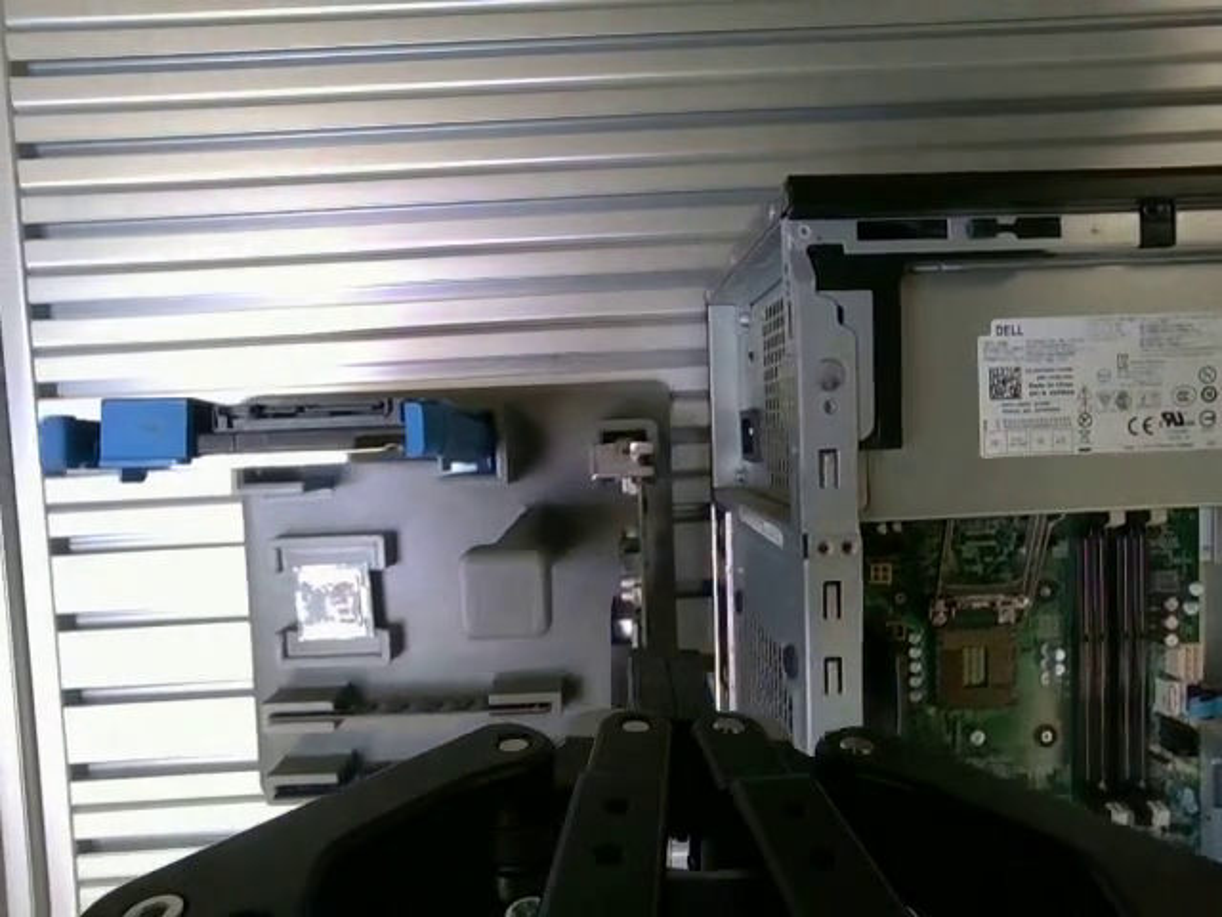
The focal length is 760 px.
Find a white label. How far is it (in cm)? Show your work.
Position in the image: (1093, 383)
Endpoints: (1098, 316), (1103, 451)
Size in pixels = √((1103 - 1098)² + (451 - 316)²) = 135 px
Actual size ≈ 4.2 cm
Distance = focal length · actual size / size in pixels = 760 · 4.2 / 135 = 23.6 cm
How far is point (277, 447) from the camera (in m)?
0.23
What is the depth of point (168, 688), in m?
0.39
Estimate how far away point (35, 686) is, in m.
0.39
